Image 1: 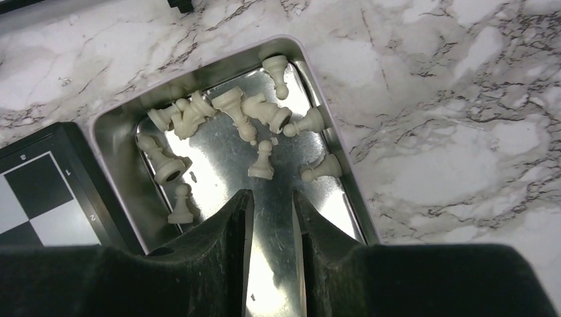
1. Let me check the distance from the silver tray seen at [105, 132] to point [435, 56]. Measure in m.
0.204
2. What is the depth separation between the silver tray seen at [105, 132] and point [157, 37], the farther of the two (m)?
0.035
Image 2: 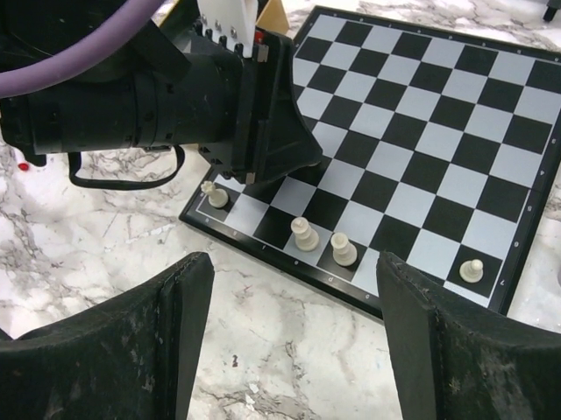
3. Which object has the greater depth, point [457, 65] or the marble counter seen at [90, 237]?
marble counter seen at [90, 237]
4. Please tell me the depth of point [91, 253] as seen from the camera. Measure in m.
0.393
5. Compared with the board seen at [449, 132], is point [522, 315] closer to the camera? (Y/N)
Y
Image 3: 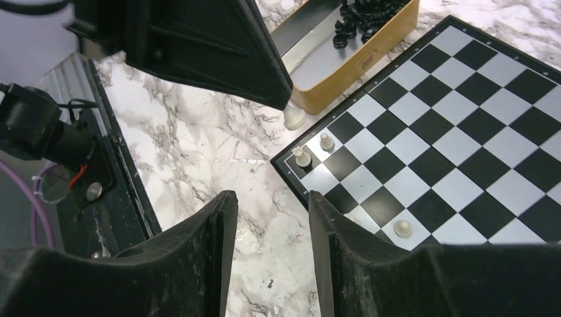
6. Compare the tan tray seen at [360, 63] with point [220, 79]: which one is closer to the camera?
point [220, 79]
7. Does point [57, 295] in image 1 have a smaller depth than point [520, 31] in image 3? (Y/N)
Y
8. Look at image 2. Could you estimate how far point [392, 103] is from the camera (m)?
0.347
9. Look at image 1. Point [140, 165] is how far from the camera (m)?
0.183
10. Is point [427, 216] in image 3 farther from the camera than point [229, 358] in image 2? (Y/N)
N
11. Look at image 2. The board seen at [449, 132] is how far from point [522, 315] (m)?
0.159
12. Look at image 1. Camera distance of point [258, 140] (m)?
0.188
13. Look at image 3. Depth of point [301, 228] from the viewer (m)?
0.323
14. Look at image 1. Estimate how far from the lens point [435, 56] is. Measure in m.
0.187
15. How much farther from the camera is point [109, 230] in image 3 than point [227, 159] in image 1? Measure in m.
0.218
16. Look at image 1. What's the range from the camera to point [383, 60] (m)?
0.187
